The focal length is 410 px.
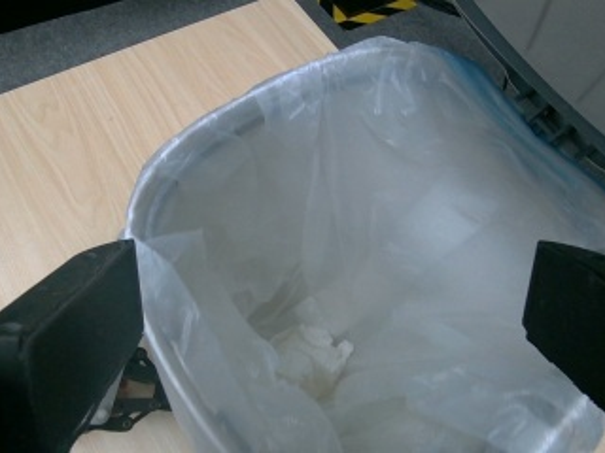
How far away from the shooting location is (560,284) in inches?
3.14

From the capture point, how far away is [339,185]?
262 mm

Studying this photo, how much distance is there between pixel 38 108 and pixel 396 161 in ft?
1.381

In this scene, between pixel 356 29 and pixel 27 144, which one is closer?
pixel 27 144

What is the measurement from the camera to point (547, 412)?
0.512 feet

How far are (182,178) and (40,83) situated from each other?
404 mm

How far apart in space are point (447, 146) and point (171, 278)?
0.167 metres

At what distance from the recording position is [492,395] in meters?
0.171

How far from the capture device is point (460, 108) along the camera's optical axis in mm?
217

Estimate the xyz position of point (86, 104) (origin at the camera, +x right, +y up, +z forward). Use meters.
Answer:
(-0.249, 0.140, 0.465)

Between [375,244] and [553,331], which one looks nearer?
[553,331]

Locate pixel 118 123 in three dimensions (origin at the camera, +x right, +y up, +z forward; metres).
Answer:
(-0.209, 0.117, 0.460)

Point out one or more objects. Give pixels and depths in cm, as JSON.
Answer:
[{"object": "crumpled white paper", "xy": [316, 355], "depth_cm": 35.8}]

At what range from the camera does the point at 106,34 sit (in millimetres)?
1174

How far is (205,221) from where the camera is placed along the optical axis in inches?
8.28

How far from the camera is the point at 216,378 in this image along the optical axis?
153 millimetres

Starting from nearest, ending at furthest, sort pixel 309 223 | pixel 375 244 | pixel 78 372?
pixel 78 372, pixel 309 223, pixel 375 244

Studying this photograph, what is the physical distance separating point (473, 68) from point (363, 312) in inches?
7.93
